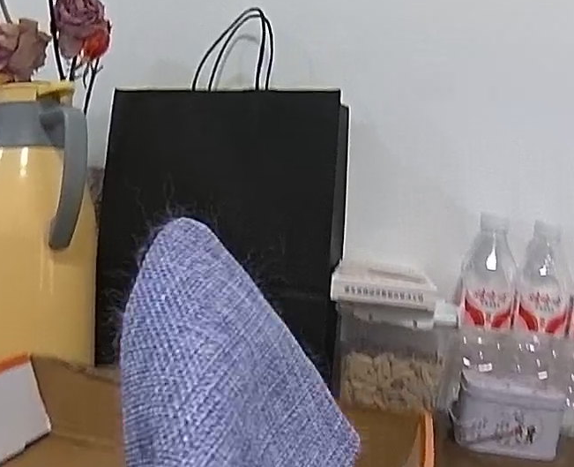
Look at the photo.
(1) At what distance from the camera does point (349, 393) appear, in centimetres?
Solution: 62.7 centimetres
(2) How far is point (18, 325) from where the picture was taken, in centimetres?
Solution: 54.9 centimetres
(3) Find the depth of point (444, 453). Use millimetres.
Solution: 572 millimetres
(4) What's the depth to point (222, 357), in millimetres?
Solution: 137 millimetres
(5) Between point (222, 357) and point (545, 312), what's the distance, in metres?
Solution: 0.601 metres
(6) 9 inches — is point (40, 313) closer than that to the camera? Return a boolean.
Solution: false
